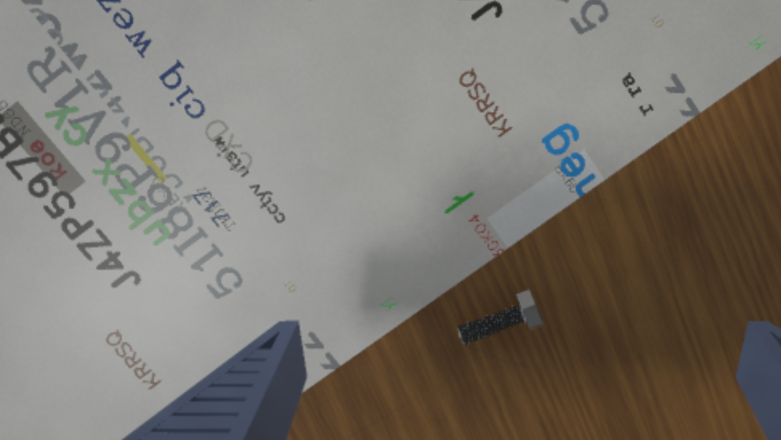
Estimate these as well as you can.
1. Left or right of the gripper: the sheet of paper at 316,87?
Left
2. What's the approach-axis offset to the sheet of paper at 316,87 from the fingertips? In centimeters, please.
4.1 cm
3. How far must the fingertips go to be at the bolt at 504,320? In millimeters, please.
21 mm
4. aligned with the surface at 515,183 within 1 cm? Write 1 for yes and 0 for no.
0
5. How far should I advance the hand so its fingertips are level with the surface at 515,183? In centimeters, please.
3.6 cm
